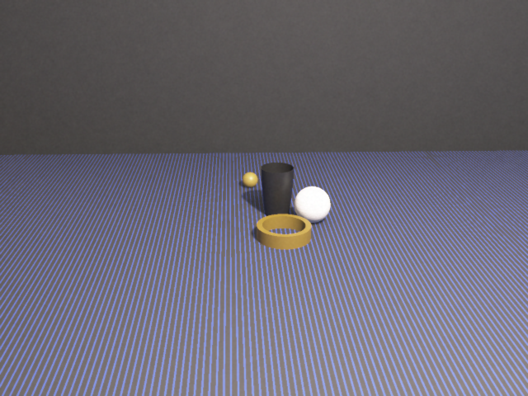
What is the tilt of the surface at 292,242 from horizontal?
90°.
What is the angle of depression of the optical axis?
22°.
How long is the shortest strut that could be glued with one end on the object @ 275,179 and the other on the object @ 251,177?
11 cm.
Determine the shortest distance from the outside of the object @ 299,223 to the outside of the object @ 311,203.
1 cm.
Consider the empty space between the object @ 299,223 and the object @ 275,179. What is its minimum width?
3 cm.
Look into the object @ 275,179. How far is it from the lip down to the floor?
9 cm.
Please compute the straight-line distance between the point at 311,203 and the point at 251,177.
22 cm.
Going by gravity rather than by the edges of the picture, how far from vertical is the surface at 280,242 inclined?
0°.
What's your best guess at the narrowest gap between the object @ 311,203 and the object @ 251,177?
16 cm.
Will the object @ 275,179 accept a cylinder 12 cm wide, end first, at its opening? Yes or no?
No.
